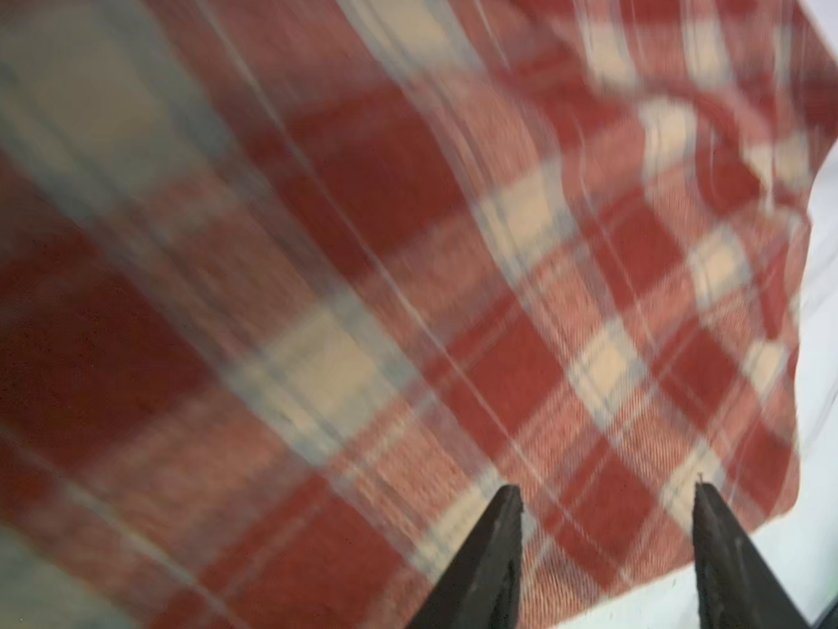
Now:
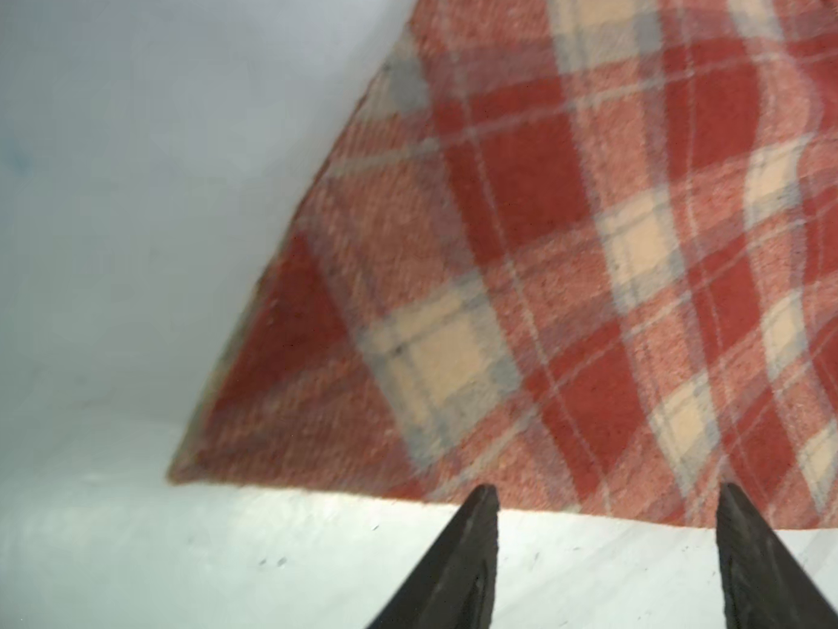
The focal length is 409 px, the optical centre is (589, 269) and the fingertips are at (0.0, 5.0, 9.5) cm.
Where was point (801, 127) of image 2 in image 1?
[531, 155]
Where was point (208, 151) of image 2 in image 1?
out of view
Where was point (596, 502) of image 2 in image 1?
out of view
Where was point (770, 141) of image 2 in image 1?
[489, 186]
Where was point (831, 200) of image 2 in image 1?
[626, 206]
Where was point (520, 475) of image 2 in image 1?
out of view
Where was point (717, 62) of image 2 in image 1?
[345, 128]
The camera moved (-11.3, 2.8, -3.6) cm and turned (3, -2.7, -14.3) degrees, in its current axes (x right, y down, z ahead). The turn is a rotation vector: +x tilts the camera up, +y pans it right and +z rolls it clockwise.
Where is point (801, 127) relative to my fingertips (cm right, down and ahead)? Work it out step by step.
Same point in image 1: (531, 155)
Lens distortion: small
Corrected for the turn = (531, 155) rotated by (-3, 2.7, 14.3) degrees = (578, 170)
Shift in x = 578 − 801 = -223 px
Pixels from centre = 578 − 589 = -11 px
Depth = (focal length × move right − pixels from centre × move ahead) ÷ shift = (409 × (-11.3) − (-11) × (-3.6)) ÷ (-223) = (-4621.7 − 39.6) ÷ (-223) = -4661.3 ÷ (-223) = 20.9 cm
Right of the camera ≈ 10.8 cm
Down from the camera ≈ -6.8 cm
Offset = (right, down, depth) − fingertips = (10.8, -6.8, 20.9) − (0.0, 5.0, 9.5) = (10.8, -11.8, 11.4) cm
If I closed now, would that point be between the fingertips? no
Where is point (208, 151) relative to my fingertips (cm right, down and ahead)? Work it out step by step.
Same point in image 1: out of view, so can't triangulate
Depth by eye ≈ 10.0 cm
Right of the camera ≈ -9.4 cm
Down from the camera ≈ -2.7 cm
Offset = (right, down, depth) − fingertips = (-9.4, -2.7, 10.0) − (0.0, 5.0, 9.5) = (-9.4, -7.7, 0.5) cm
If I closed now, would that point be between the fingertips? no
